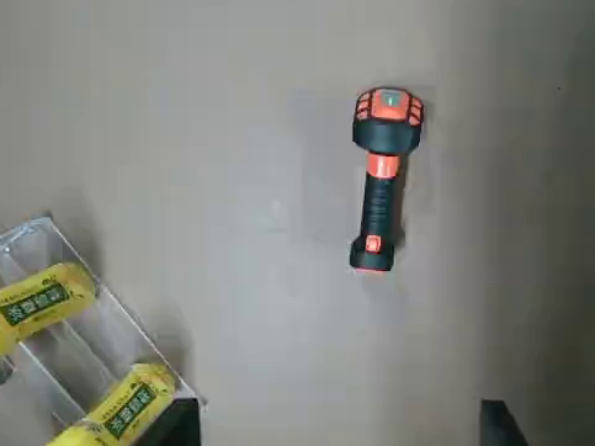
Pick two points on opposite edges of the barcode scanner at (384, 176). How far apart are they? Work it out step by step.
True size ≈ 19.3 cm
Edge pixels: (377, 271), (391, 87)
Apparent size = √((391 - 377)² + (271 - 87)²) = 185 px
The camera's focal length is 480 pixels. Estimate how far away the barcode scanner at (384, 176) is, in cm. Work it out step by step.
Depth = focal length · true size / apparent size = 480 · 19.3 / 185 = 50.1 cm
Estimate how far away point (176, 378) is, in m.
0.618
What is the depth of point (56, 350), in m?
0.612
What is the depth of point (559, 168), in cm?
54.8
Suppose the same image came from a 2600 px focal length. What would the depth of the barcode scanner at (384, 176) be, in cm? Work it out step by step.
Depth = focal length · true size / apparent size = 2600 · 19.3 / 185 = 271.2 cm
